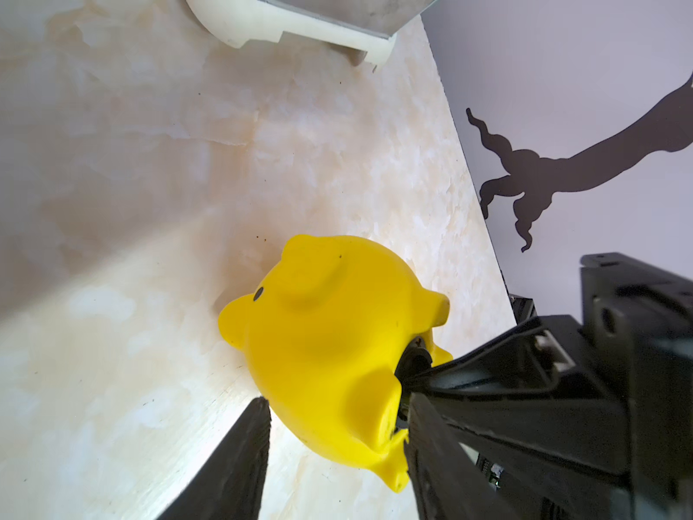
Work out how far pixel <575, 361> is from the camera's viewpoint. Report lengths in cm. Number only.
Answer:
11.3
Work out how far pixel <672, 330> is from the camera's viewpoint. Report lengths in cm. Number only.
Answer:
8.8
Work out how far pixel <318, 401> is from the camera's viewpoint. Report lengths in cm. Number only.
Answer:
11.7
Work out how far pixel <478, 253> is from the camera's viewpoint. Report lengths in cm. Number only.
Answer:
44.3
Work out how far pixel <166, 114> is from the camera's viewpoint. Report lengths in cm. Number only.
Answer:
16.2
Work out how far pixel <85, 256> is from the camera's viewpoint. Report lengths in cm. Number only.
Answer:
13.6
